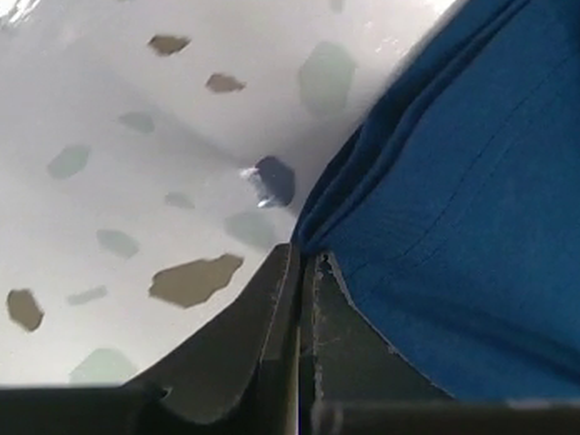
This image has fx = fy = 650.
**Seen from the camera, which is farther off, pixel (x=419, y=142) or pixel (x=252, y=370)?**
Pixel (x=419, y=142)

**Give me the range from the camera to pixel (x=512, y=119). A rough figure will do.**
7 inches

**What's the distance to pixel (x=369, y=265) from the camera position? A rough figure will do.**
7 inches

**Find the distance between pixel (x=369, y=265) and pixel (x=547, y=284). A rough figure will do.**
2 inches

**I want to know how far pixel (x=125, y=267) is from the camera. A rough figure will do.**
7 inches

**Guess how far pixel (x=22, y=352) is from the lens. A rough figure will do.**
7 inches

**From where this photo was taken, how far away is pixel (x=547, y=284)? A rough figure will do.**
7 inches

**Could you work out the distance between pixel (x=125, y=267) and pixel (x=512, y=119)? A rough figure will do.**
4 inches

